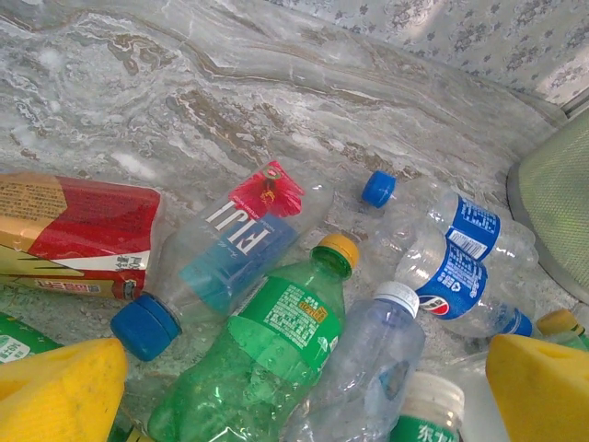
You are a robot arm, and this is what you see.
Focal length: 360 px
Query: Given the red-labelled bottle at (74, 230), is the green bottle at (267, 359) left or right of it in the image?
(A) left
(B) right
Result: B
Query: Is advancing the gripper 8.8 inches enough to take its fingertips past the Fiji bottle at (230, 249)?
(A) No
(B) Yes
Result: B
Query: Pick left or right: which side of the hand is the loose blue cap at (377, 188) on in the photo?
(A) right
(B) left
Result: A
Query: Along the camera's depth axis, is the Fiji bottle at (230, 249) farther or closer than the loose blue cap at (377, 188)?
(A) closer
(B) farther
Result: A
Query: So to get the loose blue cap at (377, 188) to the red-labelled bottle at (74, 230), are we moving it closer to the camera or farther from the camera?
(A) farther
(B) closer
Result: B
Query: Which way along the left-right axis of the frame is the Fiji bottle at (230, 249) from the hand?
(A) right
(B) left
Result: B
